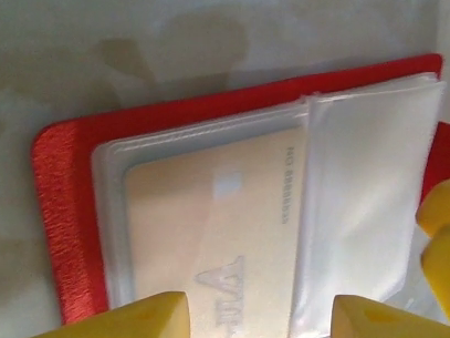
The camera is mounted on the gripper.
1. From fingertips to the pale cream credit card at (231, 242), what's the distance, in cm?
2.9
